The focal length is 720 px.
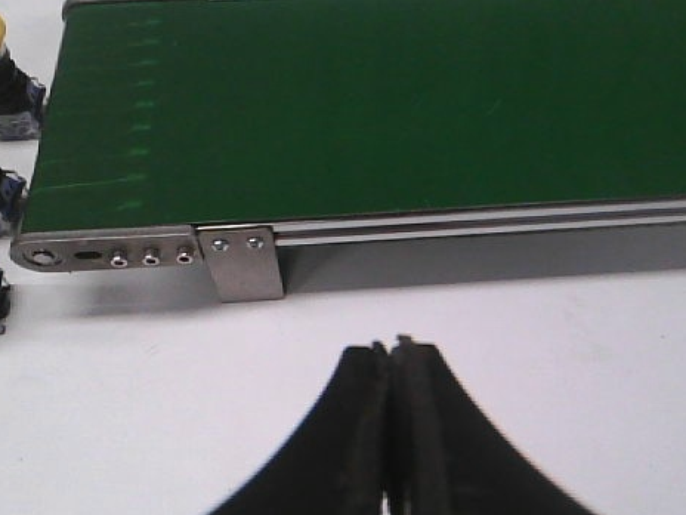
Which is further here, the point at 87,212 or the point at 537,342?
the point at 537,342

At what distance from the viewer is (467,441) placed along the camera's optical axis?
0.087 metres

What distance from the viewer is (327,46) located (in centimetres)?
38.5

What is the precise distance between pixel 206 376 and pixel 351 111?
15.0 cm

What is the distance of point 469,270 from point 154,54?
0.203 m

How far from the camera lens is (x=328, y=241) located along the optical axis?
345 millimetres

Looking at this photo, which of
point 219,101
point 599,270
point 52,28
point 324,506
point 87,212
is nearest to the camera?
point 324,506

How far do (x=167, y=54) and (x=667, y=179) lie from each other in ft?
0.853

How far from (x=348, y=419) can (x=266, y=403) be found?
0.275 m

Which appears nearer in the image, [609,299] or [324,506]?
[324,506]

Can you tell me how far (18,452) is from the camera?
13.91 inches

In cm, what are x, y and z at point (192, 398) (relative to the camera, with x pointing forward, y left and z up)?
(36.3, 7.3, -6.9)

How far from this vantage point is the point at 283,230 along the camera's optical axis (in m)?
0.334

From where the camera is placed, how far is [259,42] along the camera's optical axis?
1.273 feet

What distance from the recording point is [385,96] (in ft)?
1.201

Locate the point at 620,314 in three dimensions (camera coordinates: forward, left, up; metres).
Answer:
(0.378, -0.147, -0.030)

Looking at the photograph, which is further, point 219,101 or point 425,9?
point 425,9

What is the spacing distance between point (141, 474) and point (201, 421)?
34mm

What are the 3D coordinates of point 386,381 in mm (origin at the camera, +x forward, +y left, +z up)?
(108, -7, -18)

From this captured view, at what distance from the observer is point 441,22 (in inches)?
15.45

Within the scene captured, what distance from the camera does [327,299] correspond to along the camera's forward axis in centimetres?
38.8

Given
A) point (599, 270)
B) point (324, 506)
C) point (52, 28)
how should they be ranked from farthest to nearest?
point (52, 28) > point (599, 270) > point (324, 506)

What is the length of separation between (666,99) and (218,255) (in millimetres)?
238
